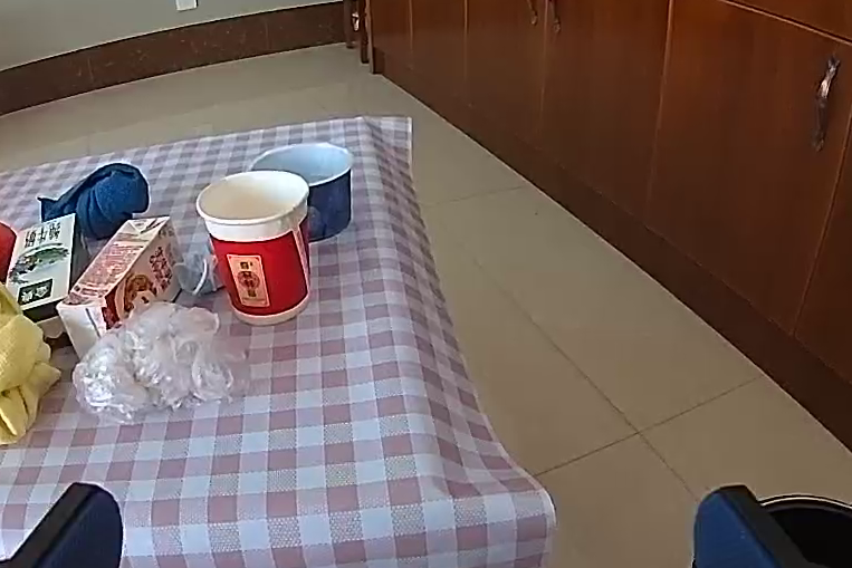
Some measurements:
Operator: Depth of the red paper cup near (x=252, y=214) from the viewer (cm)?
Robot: 42.2 cm.
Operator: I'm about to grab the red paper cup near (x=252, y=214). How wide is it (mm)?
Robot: 57 mm.
